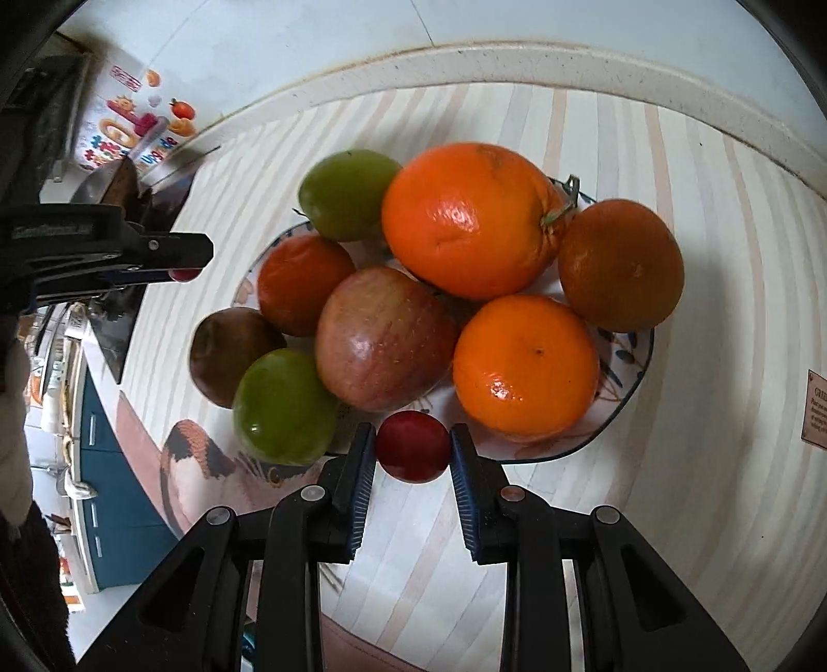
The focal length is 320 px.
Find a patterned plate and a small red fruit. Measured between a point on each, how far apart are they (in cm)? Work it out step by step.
Patterned plate: pixel (628, 385), depth ≈ 11.7 cm
Small red fruit: pixel (412, 455), depth ≈ 10.7 cm
Gap across the image ≈ 9.8 cm
Depth gap = 11.7 - 10.7 = 1.0 cm
Total distance = √(gap across the image² + depth gap²) = √(9.8² + 1.0²) = 9.9 cm
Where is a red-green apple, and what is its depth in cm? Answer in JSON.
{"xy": [385, 339], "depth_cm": 12.2}
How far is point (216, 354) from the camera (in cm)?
15.5
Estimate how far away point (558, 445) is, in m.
0.12
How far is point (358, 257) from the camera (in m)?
0.21
